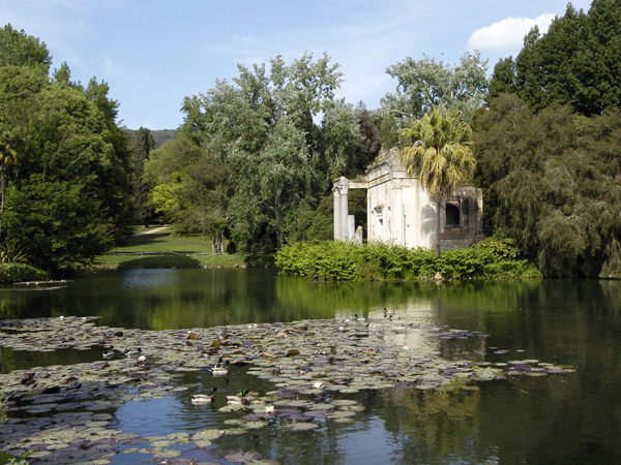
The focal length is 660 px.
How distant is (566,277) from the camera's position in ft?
120

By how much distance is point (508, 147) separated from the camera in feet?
121

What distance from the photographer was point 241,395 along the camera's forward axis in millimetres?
9711

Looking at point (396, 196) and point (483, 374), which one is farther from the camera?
point (396, 196)

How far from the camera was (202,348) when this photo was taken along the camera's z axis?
1357 cm

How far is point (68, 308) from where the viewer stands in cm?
2283

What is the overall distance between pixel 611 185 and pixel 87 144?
3375cm

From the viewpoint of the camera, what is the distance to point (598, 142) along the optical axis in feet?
118

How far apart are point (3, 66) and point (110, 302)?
31809mm

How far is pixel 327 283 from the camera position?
3341cm

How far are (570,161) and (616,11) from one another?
13310 mm

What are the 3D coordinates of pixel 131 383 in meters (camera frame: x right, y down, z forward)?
(-2.87, 2.44, 10.55)

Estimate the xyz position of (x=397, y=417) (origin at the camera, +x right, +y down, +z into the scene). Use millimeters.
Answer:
(1170, 2485, 8789)

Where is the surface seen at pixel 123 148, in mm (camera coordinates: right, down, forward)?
(-17914, -8089, 63000)

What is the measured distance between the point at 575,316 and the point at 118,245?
56795 millimetres

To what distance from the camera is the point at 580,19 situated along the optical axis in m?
43.5

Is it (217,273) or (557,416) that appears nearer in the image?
(557,416)

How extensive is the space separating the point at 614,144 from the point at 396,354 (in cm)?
2795

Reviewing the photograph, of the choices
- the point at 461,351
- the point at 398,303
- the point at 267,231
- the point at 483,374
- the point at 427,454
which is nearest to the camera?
the point at 427,454

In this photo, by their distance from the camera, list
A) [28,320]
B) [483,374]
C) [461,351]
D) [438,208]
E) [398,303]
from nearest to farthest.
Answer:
1. [483,374]
2. [461,351]
3. [28,320]
4. [398,303]
5. [438,208]

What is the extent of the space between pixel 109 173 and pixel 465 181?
101 feet

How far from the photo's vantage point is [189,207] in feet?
199

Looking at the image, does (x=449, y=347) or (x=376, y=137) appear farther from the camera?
(x=376, y=137)
